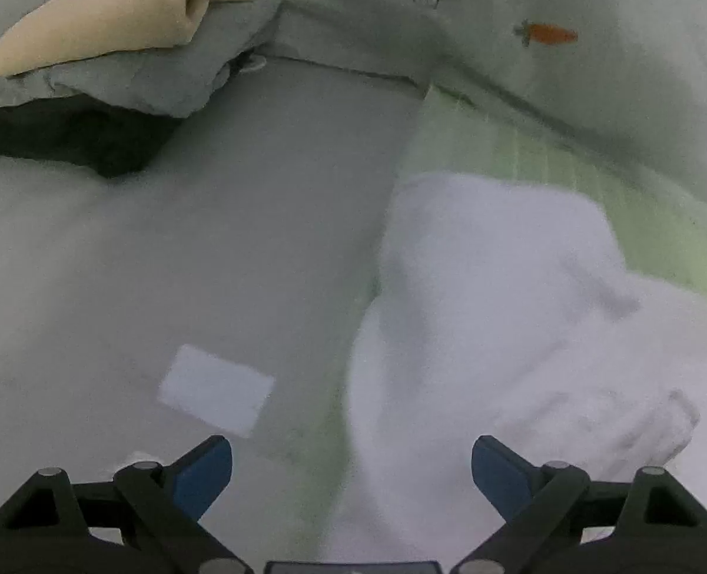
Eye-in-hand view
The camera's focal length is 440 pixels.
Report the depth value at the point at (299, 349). 25 centimeters
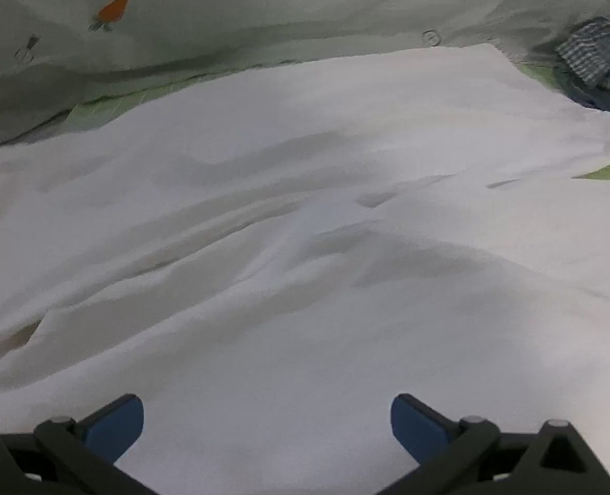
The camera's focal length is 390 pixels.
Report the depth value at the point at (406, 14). 48 centimeters
